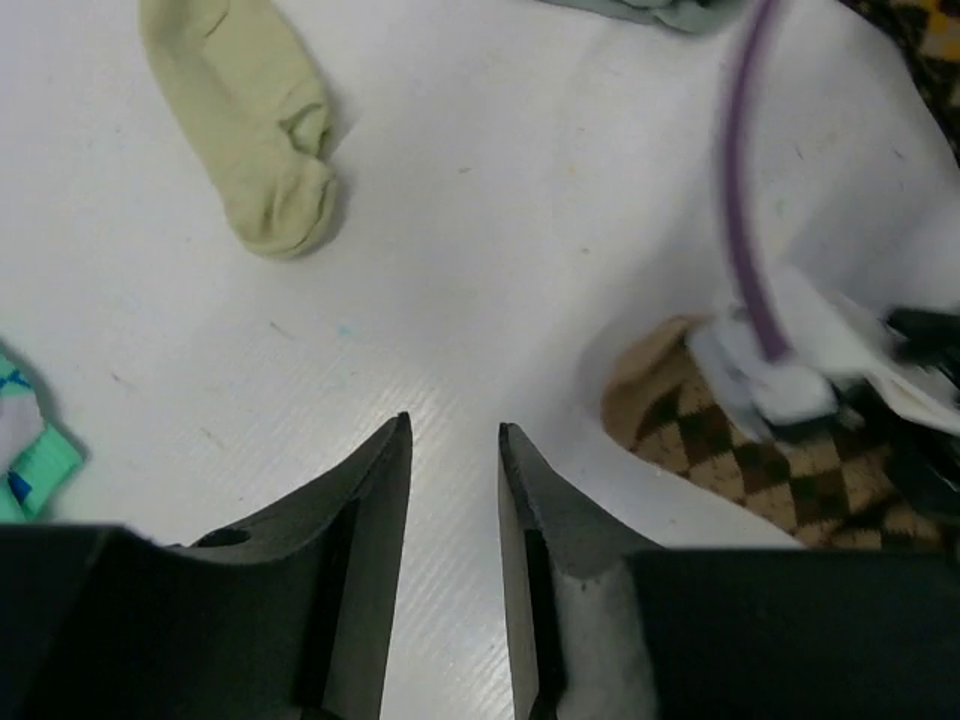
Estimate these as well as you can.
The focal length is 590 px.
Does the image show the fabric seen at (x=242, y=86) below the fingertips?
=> no
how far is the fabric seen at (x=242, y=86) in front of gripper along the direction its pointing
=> ~220 millimetres
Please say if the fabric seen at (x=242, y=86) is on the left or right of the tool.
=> left
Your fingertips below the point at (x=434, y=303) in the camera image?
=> yes
